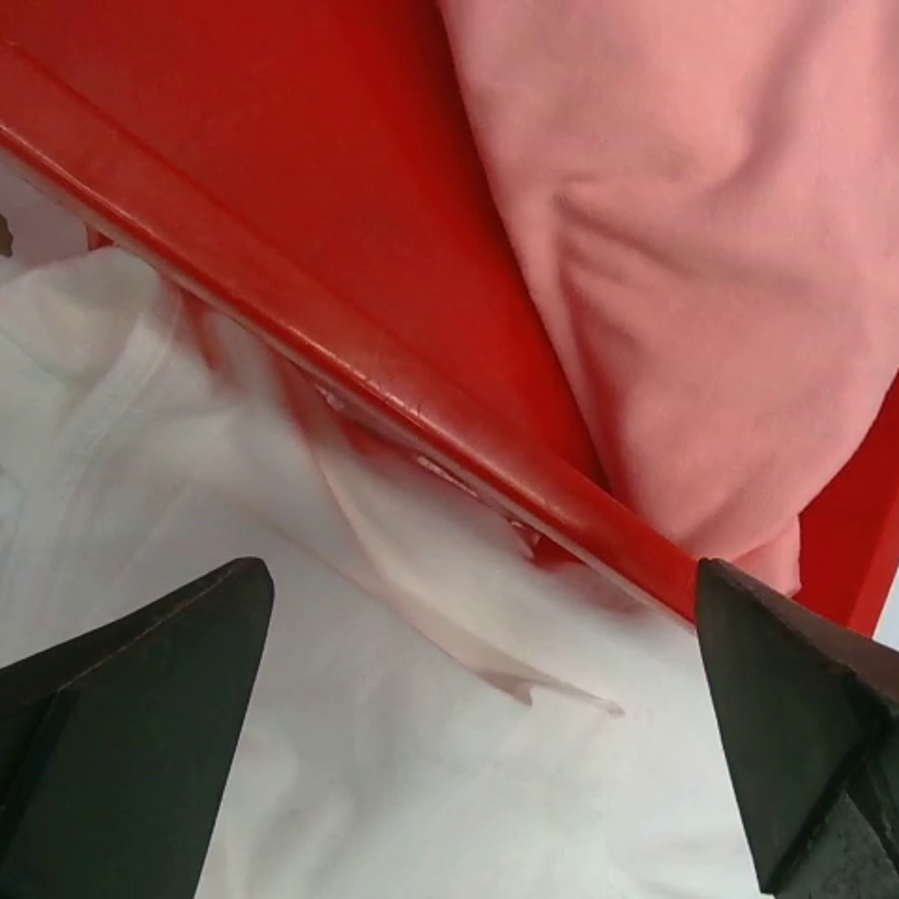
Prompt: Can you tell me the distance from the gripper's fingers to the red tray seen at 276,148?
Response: Estimated at 13.1 centimeters.

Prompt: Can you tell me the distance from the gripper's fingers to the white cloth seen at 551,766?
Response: Estimated at 13.0 centimeters.

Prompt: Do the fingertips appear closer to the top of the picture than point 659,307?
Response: No.

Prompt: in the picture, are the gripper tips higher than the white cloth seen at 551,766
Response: Yes.

